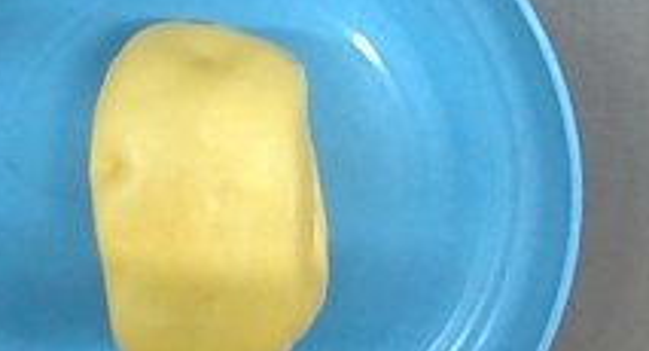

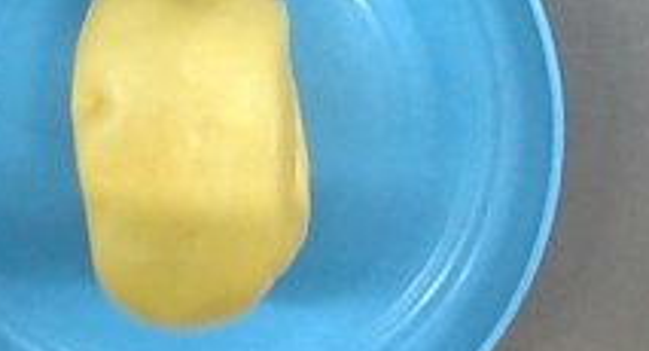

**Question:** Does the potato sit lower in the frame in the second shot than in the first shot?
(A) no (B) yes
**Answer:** (A)

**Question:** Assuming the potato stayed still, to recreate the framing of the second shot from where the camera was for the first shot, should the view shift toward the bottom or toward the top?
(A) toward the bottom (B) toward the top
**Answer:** (A)

